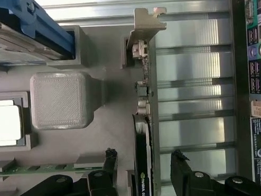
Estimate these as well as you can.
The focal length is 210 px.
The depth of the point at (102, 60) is 24.0 cm.
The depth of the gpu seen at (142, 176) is 17.0 cm.
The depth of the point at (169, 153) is 25.4 cm.
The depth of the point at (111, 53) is 24.0 cm.
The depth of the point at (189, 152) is 25.3 cm.
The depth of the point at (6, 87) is 23.7 cm.
